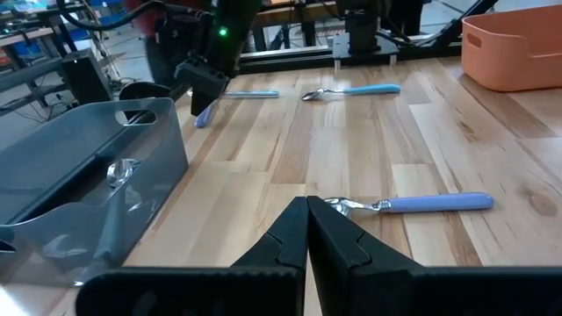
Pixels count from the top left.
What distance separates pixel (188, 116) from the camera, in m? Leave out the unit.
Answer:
0.483
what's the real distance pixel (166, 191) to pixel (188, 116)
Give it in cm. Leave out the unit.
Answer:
21.2
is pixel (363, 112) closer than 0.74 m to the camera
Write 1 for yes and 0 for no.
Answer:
1
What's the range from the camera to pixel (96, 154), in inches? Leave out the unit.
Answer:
14.4
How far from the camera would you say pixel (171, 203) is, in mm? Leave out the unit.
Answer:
300
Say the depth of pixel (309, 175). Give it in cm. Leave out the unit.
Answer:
30.4
